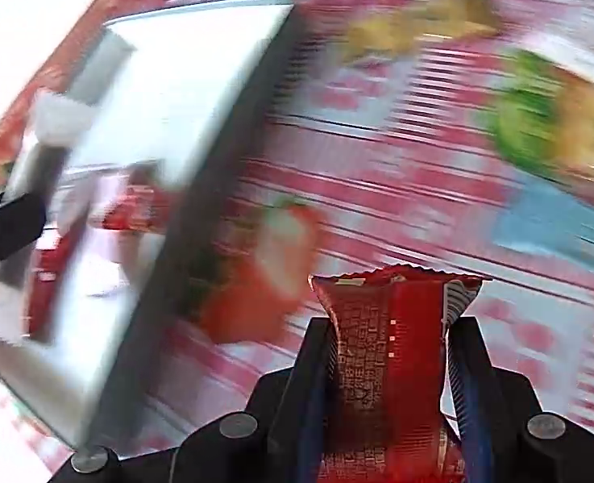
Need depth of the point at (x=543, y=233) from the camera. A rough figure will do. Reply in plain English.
About 182 millimetres from the camera.
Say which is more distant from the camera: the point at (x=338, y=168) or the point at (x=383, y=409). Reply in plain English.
My answer is the point at (x=338, y=168).
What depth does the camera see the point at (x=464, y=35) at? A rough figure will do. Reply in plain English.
It's roughly 256 millimetres from the lens.
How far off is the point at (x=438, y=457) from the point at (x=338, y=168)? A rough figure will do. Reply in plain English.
About 184 millimetres apart.
